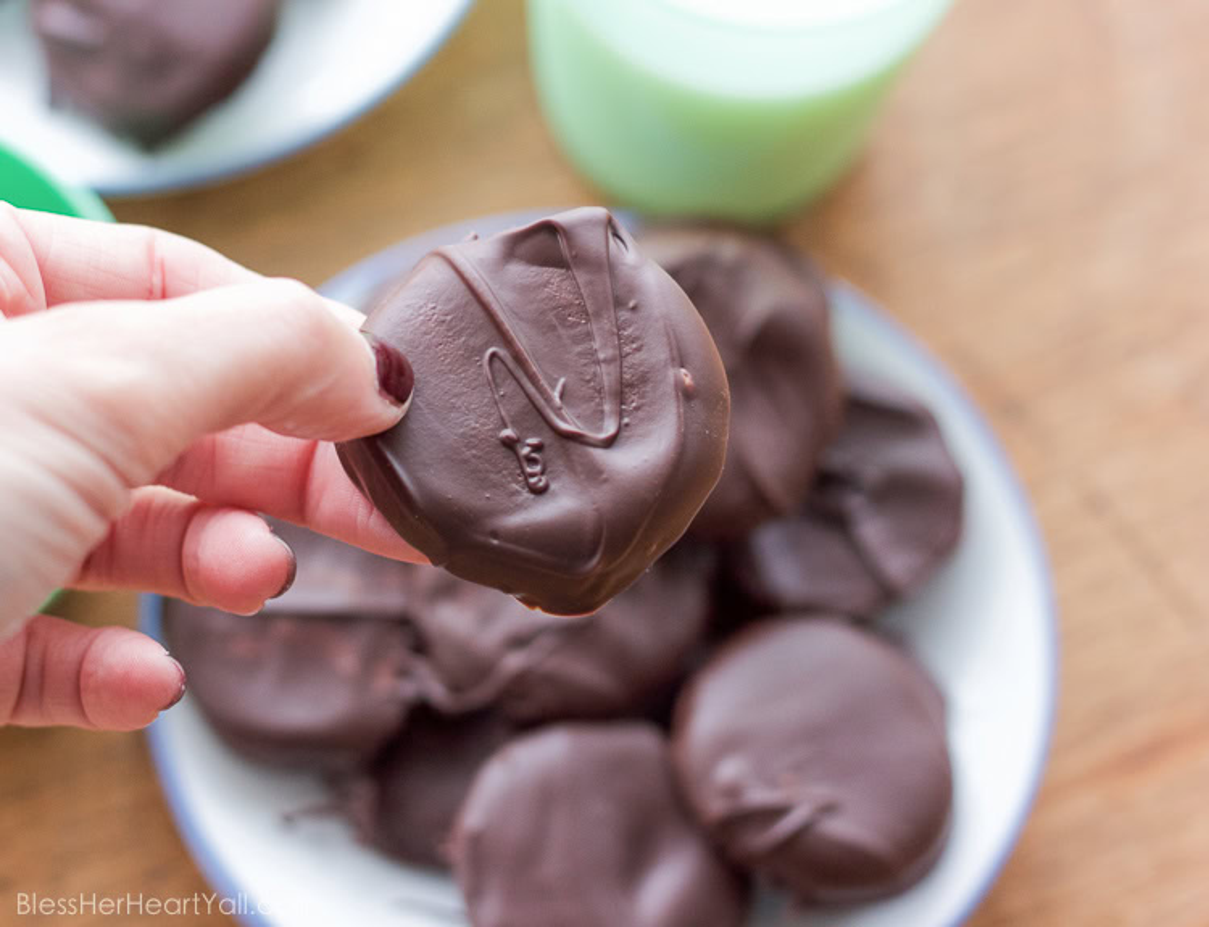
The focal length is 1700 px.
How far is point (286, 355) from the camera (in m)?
0.232
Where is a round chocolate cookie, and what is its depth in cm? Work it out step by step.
Pixel: (545, 411)
Edge pixels: (535, 605), (558, 215)
Apparent size = √((558 − 535)² + (605 − 215)²) = 391 px
Physical size ≈ 5.7 cm
Distance = focal length × physical size ÷ apparent size = 1700 × 5.7 ÷ 391 = 24.8 cm
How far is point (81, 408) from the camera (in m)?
0.219
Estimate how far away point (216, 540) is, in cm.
28.3
